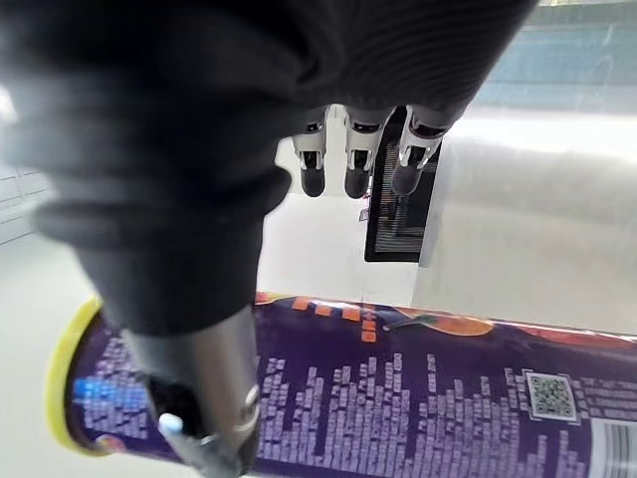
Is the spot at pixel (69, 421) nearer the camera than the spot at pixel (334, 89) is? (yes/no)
no
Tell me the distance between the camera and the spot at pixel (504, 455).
~7.8 centimetres
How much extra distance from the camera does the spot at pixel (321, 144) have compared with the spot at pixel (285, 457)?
~8.9 centimetres
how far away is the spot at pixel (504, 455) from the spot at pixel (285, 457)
~5.8 centimetres
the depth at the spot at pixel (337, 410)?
~8.3 centimetres
